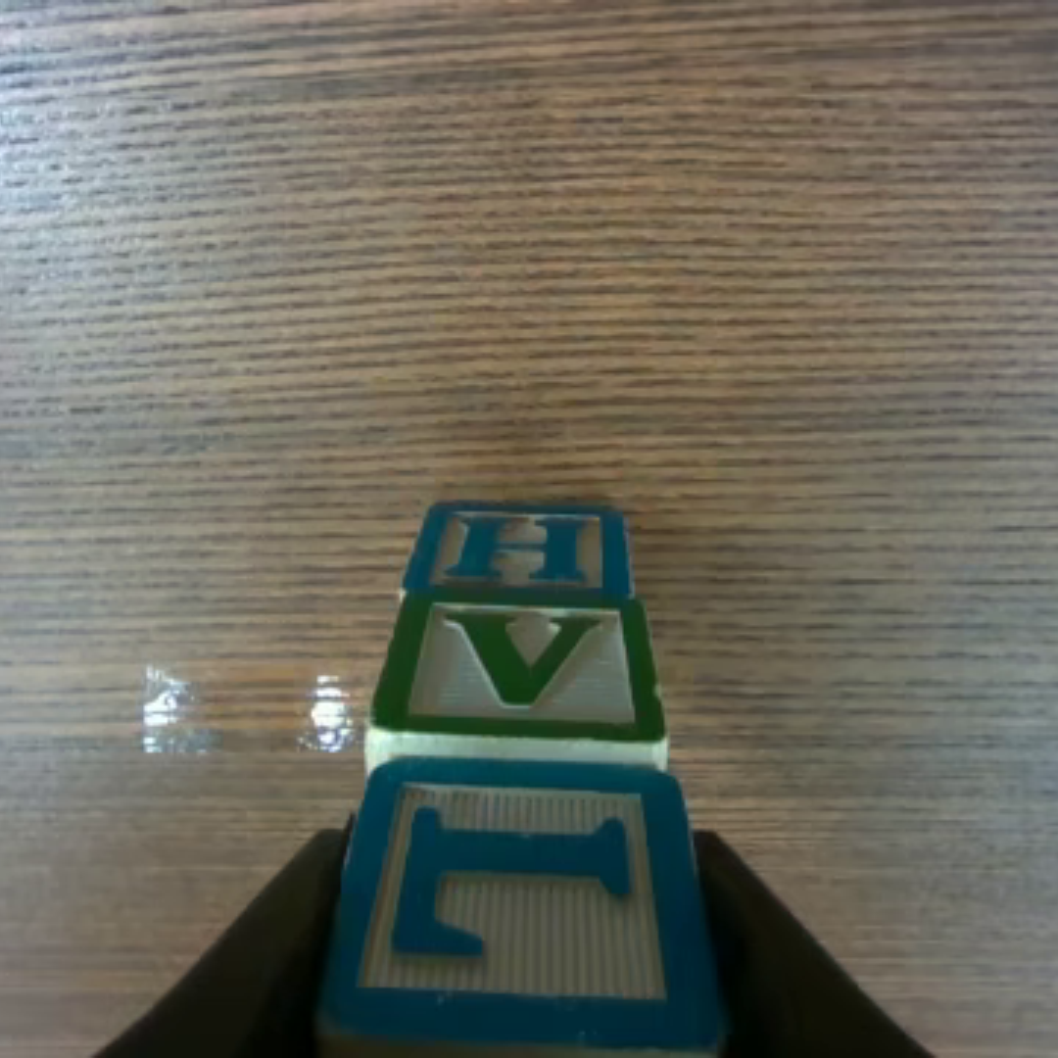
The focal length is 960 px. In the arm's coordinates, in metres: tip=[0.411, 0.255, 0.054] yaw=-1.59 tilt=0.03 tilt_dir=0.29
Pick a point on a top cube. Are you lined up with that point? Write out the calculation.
Top cube: pixel (539, 548)
Where the gripper would land: (525, 588)
Offset right in the image ≈ 0.002 m
Offset up in the image ≈ 0.016 m
Image right, in the arm's axes = (cos(yaw), sin(yaw)) = (cos(-1.59), sin(-1.59)) = (-0.019, -1.000)
Image up, in the arm's axes = (-sin(yaw), cos(yaw)) = (1.000, -0.019)
Move = offset right * image right + offset up * image up = 0.002 * (-0.019, -1.000) + 0.016 * (1.000, -0.019) = (0.016, -0.002) m
Goal = tip + move = (0.411, 0.255) + (0.016, -0.002) = (0.427, 0.253) m
Distance to move = sqrt(0.016^2 + (-0.002)^2) = 0.016 m
Lined up (within 0.02 m)? 0.016 < 0.02, so yes
